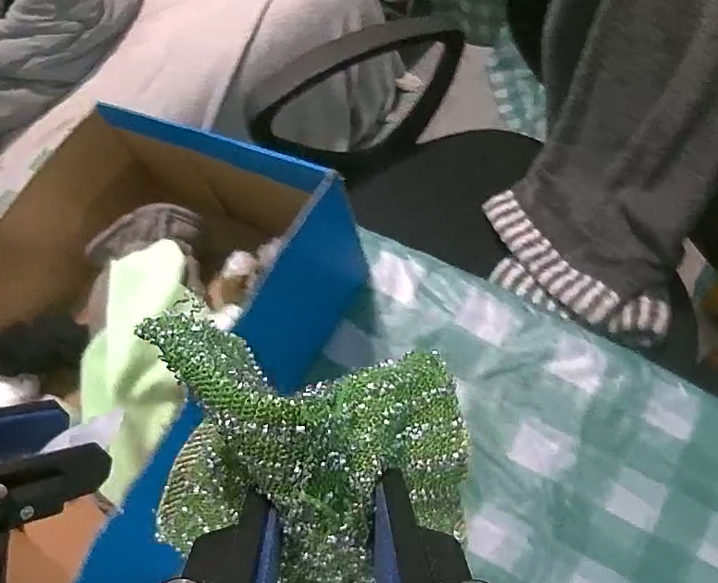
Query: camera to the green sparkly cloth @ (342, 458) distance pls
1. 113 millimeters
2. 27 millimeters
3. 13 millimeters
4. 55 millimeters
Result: 1
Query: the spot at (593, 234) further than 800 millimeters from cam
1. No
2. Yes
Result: 1
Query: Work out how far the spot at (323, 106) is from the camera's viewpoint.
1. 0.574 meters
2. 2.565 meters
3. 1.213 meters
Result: 3
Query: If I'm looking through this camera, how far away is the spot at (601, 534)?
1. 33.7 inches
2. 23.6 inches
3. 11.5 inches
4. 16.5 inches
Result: 3
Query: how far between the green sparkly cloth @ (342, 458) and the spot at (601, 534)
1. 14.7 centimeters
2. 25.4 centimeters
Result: 2
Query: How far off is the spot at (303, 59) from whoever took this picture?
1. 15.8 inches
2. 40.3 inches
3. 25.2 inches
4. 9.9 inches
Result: 3
